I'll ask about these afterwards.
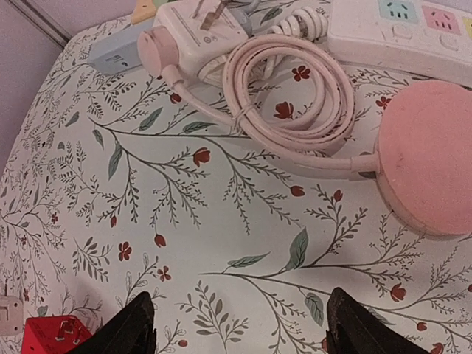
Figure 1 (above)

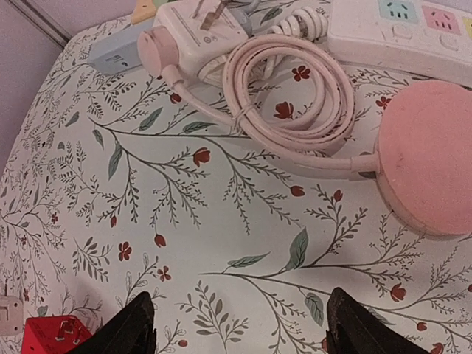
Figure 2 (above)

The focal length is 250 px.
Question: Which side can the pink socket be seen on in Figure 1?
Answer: right

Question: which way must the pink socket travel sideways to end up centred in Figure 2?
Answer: left

